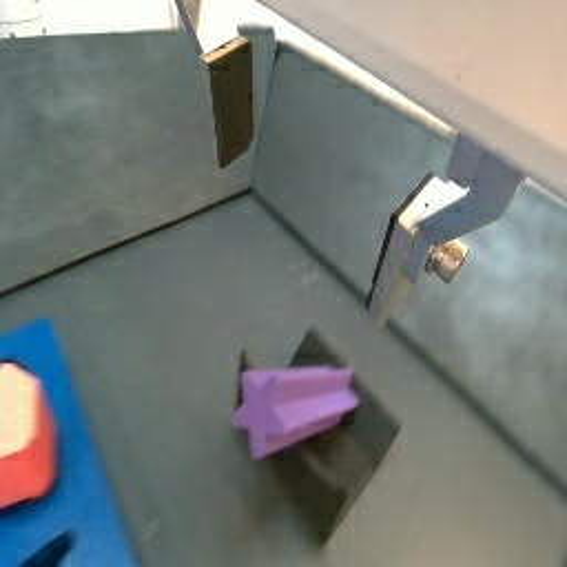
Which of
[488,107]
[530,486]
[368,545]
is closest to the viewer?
[488,107]

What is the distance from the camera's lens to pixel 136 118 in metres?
0.48

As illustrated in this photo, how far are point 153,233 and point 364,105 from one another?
1.146ft

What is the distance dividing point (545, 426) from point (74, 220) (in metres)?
0.57

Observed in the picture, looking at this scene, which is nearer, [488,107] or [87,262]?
[488,107]

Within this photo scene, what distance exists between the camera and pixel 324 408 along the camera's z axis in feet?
0.91

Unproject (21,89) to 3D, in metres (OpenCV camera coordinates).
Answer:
(-0.300, -0.173, 0.403)

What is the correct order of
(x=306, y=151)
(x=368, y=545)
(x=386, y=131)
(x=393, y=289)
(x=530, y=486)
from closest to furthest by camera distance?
(x=393, y=289), (x=368, y=545), (x=530, y=486), (x=386, y=131), (x=306, y=151)

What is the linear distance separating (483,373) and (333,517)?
245mm

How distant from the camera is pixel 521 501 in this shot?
0.34 m

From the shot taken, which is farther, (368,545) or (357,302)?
(357,302)

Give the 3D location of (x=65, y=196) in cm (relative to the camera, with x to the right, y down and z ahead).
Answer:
(-26.2, -8.3, 42.6)

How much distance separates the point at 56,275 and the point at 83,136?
0.451 feet

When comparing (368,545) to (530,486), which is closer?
(368,545)

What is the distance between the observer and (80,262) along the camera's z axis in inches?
17.31

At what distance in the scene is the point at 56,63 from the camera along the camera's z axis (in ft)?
1.40

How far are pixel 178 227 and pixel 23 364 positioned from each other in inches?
10.38

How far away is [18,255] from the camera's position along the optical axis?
0.40 meters

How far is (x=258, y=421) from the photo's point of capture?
0.23 metres

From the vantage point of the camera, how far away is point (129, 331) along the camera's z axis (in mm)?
390

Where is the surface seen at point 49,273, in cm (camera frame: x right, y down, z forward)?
(-27.8, -1.1, 42.0)

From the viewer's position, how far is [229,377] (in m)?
0.37

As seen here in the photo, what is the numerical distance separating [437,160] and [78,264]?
1.589 ft
